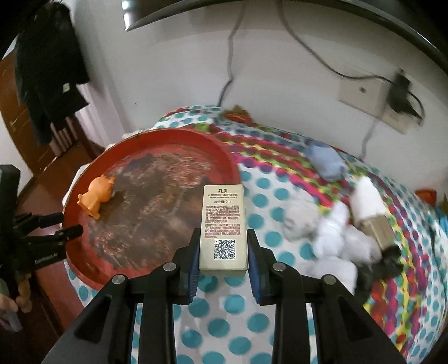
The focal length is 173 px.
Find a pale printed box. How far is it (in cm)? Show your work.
Position in the image: (223, 224)
Edges: (200, 228), (246, 227)
Apparent size = √((246 − 200)² + (228 − 227)²) = 46 px
Actual size ≈ 2.8 cm
Depth = focal length × actual size ÷ apparent size = 173 × 2.8 ÷ 46 = 10.5 cm
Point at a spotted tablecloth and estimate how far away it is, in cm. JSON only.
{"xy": [263, 185], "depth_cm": 27.4}
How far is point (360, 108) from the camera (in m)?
0.234
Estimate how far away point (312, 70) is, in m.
0.243
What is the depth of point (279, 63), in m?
0.271
